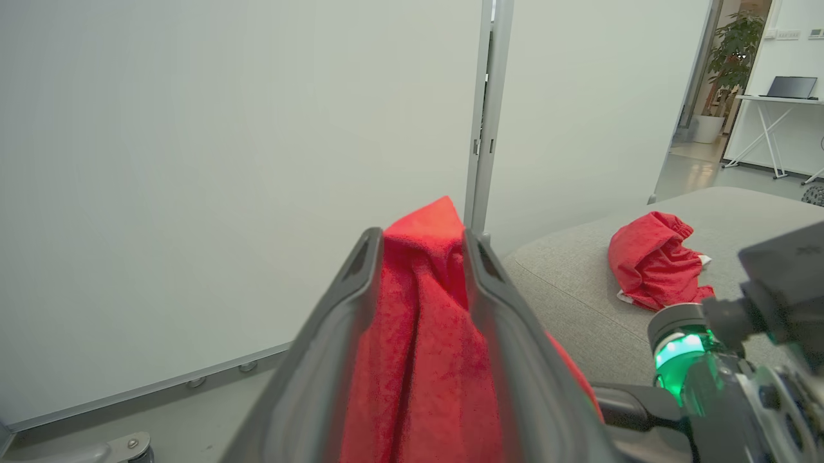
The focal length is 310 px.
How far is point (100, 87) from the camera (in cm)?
42.9
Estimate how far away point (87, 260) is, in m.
0.509
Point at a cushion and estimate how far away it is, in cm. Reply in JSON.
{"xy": [653, 260], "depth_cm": 41.7}
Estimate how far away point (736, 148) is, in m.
2.754
